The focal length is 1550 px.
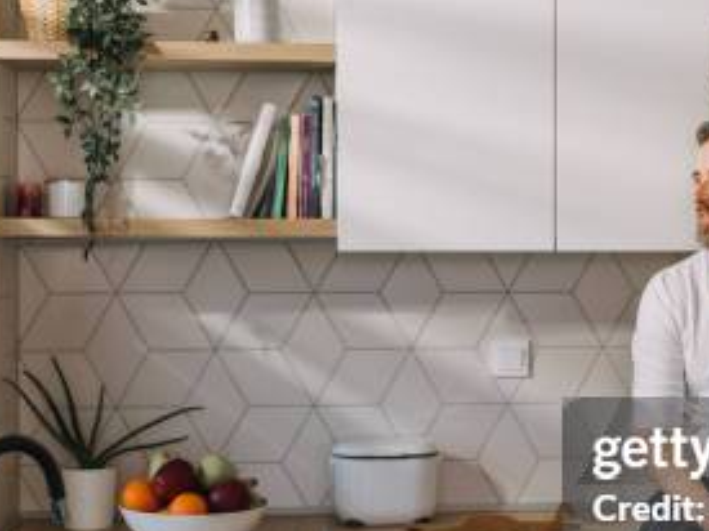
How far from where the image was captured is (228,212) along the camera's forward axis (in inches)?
130

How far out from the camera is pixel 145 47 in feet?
10.2

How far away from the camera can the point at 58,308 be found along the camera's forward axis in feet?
11.1

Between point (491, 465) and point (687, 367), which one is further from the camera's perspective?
point (491, 465)

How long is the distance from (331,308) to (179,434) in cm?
43

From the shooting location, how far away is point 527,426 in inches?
134

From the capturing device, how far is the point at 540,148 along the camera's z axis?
303 centimetres

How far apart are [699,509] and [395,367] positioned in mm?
846

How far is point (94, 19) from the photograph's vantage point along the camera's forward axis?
10.0ft

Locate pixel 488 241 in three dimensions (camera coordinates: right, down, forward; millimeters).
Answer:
(264, -48, 3041)

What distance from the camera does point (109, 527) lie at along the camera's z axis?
324cm

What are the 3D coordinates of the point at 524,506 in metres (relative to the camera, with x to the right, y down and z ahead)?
(0.38, 0.54, 3.42)

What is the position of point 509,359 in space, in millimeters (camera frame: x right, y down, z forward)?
(341, 207, 3398)

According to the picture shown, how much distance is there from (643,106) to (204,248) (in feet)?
3.28

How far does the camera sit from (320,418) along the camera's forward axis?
339cm

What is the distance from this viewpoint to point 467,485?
11.2 ft

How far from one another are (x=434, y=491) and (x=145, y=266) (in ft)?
2.59

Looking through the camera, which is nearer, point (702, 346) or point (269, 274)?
point (702, 346)

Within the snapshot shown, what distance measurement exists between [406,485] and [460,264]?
0.51m

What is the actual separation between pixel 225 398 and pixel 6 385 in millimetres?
464

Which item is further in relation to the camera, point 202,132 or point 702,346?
point 202,132
